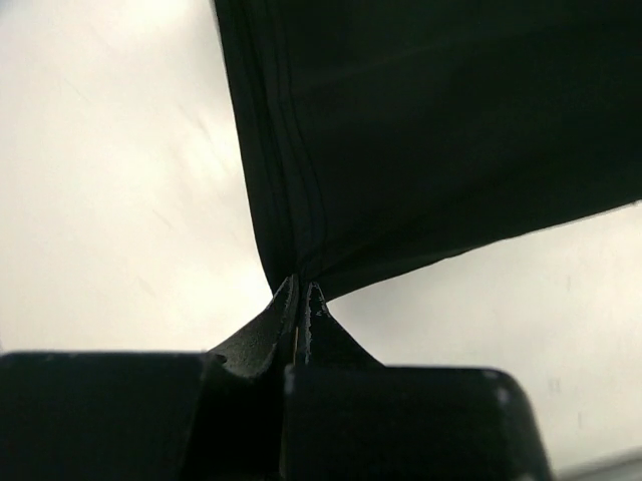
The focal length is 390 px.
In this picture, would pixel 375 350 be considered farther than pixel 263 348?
Yes

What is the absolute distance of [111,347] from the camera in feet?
0.936

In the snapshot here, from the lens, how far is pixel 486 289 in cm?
28.6

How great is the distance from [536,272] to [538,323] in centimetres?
4.1

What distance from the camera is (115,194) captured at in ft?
0.860

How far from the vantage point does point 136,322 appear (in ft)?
0.925

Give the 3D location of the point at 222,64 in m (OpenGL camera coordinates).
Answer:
(-0.062, 0.113, -0.247)

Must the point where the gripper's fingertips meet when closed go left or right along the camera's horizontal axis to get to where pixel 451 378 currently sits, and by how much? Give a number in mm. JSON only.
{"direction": "right", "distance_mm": 17}

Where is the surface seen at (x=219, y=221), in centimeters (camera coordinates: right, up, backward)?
(-6.9, 1.4, -26.8)

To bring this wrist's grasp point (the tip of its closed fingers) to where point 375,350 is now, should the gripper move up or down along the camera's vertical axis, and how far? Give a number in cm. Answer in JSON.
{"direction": "down", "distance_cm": 6.3}

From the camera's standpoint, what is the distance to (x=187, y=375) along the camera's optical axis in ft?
0.110

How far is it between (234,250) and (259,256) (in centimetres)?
1.8

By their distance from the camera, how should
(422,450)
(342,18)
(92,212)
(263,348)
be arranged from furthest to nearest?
1. (92,212)
2. (342,18)
3. (263,348)
4. (422,450)

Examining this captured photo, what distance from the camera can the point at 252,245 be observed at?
27.3 centimetres

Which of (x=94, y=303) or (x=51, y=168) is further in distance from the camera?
(x=94, y=303)

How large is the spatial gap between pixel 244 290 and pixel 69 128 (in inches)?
6.12

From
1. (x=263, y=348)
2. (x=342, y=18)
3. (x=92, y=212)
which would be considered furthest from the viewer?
(x=92, y=212)

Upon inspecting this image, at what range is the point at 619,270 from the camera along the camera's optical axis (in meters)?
0.286

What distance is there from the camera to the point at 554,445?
31.8 centimetres

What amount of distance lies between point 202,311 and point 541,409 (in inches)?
10.85

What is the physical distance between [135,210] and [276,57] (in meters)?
0.137

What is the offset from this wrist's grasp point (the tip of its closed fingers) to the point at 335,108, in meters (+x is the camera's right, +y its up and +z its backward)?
(0.016, 0.102, -0.097)

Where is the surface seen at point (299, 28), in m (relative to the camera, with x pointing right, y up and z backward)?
(-0.012, 0.132, -0.240)

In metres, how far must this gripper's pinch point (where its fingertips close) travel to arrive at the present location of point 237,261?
0.136

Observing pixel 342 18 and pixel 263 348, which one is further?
pixel 342 18

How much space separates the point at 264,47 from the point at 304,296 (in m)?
0.185

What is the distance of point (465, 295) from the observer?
286mm
